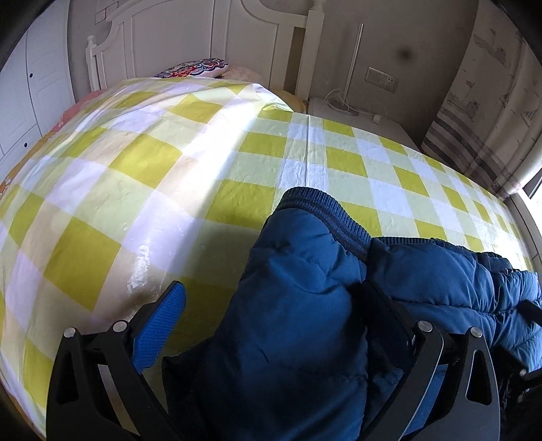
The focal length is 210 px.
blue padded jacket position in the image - <305, 305>
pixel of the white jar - white jar not found
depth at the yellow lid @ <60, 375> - not in the image
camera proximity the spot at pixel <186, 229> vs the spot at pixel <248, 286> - the spot at pixel <248, 286>
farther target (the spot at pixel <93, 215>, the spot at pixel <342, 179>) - the spot at pixel <342, 179>
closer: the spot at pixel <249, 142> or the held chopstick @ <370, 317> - not in the image
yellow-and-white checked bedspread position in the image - <136, 170>
